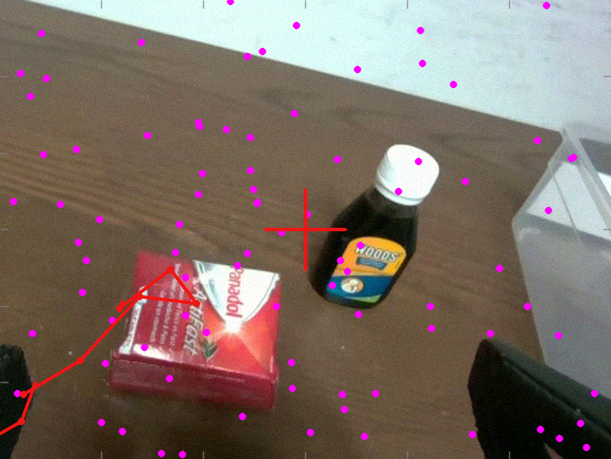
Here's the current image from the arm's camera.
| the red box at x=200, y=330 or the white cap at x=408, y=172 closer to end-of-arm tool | the red box |
